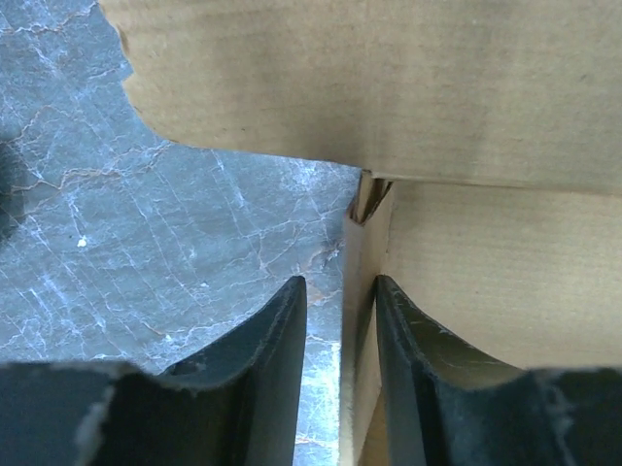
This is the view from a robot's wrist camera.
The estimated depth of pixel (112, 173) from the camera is 177 millimeters.
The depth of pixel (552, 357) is 161 millimeters.
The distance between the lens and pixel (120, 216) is 185 millimeters.
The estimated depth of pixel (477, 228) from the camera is 148 millimeters.
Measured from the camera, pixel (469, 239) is 151 millimeters away.
